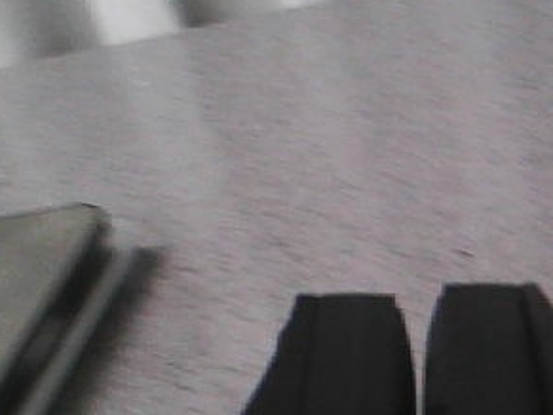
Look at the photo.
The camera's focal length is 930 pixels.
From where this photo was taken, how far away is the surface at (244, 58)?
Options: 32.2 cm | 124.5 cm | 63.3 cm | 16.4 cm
63.3 cm

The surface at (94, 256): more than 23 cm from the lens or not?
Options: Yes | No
Yes

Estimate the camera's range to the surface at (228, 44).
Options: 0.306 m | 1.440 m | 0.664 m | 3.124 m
0.664 m

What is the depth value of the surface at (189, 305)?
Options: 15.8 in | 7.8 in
15.8 in

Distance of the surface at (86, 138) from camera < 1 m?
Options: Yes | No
Yes

